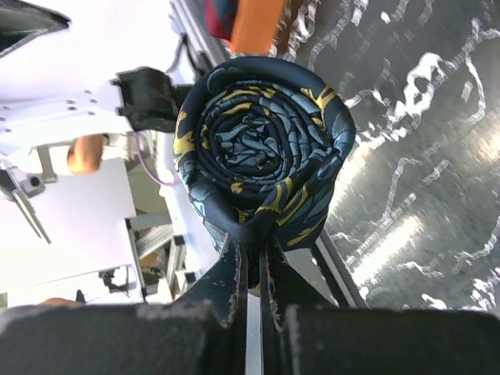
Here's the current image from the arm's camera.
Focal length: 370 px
[INFO] the dark blue fabric necktie depth (m): 0.141
[INFO] the dark blue fabric necktie width (m): 0.062
